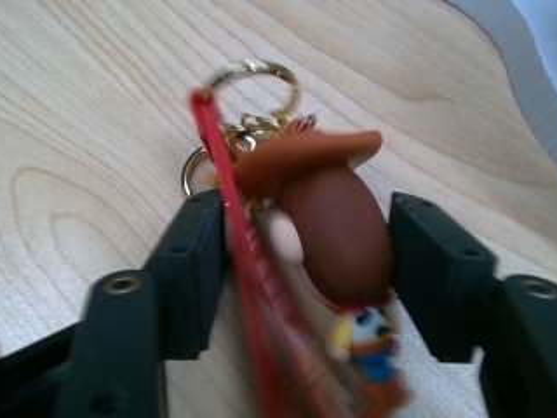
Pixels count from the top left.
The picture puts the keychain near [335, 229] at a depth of 3.3 inches.
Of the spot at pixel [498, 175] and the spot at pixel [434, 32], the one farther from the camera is the spot at pixel [434, 32].
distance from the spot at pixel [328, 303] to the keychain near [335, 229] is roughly 0.7 inches
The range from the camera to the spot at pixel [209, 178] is 4.3 inches.
